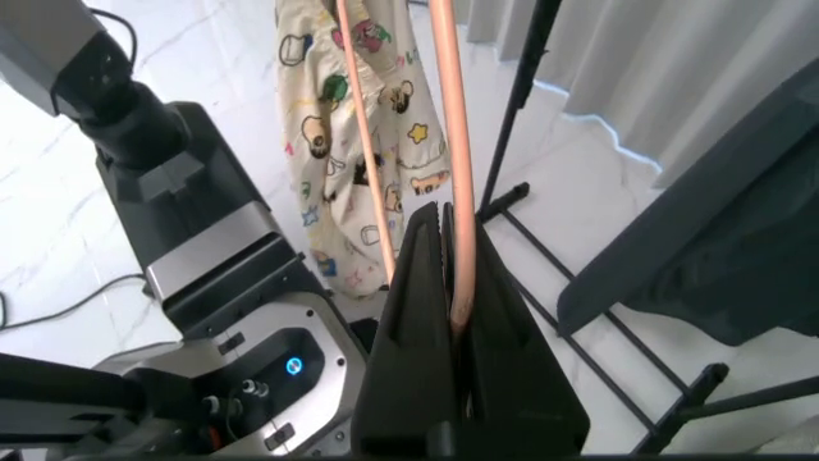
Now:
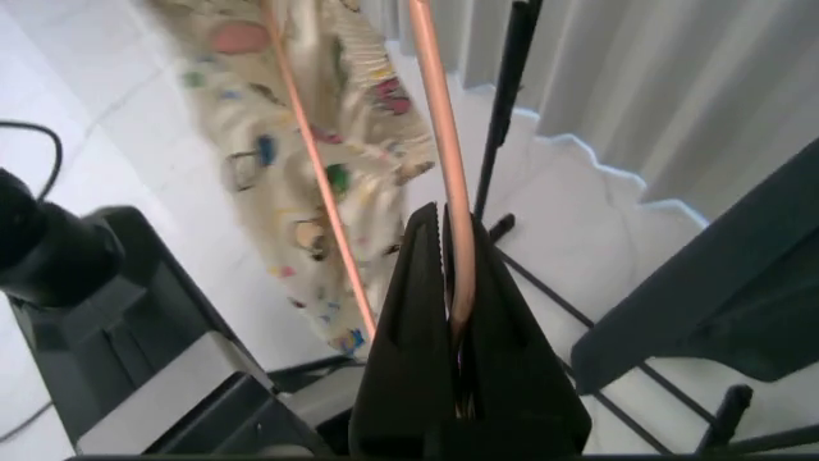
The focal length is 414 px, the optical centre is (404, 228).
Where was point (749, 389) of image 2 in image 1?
[725, 367]
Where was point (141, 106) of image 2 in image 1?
[192, 45]
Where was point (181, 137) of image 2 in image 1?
[226, 77]
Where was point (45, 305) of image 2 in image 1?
[128, 166]
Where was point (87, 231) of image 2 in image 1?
[165, 112]
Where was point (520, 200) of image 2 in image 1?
[537, 171]
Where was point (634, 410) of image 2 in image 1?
[613, 371]
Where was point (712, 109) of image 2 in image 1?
[734, 100]
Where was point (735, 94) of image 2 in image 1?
[758, 86]
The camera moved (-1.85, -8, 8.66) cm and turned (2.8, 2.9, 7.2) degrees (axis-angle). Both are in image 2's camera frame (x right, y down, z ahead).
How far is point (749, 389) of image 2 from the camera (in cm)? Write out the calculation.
Match in image 1: (725, 367)
Lens distortion: too large to triangulate
Estimated depth ≈ 97.3 cm
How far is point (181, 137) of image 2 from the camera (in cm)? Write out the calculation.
Match in image 1: (226, 77)
Lens distortion: small
Corrected for the turn = (226, 77) rotated by (-2.8, -2.9, -7.2) degrees = (187, 121)
Parallax in y = 121 - 137 = -16 px
Pixels from centre = 121 - 228 = -107 px
Depth = (focal length · move down - pixels from centre · move ahead) / parallax = (414 · (-8) - (-107) · 8.66) / (-16) = (-3312 - (-926.62)) / (-16) = -2385.38 / (-16) = 149.1 cm
